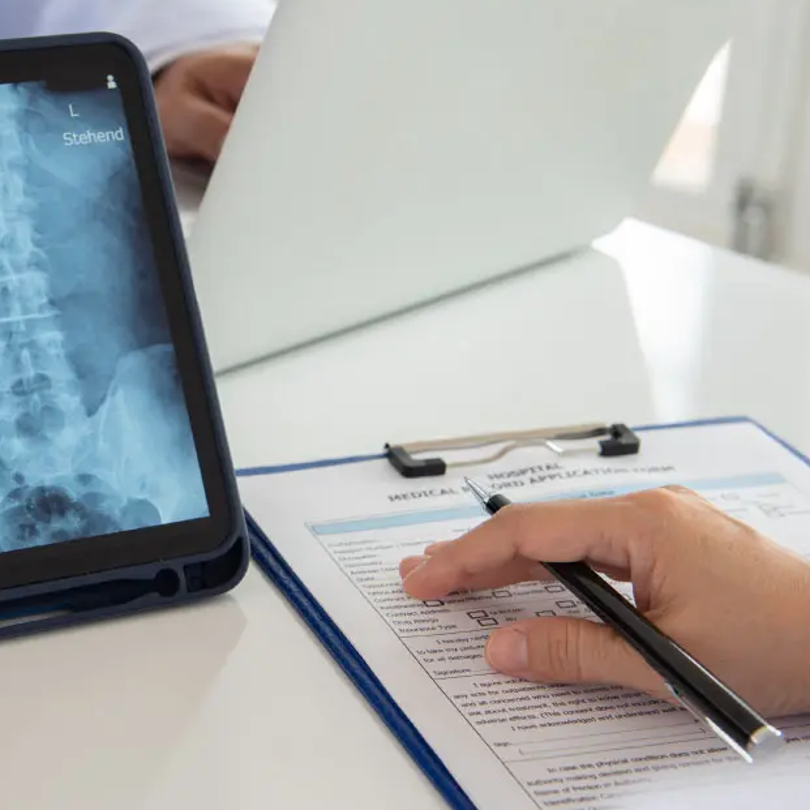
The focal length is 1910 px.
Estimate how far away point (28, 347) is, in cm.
69.2
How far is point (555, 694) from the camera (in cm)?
64.3
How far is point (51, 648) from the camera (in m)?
0.67
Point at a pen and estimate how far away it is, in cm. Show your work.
Position in the image: (663, 654)
Opposite edges: (470, 479), (770, 753)
Span in pixels = sqrt((770 - 470)^2 + (753 - 479)^2) = 406 px
Physical span: about 12.8 cm
Depth = focal length * physical span / span in pixels = 1910 * 12.8 / 406 = 60.2 cm
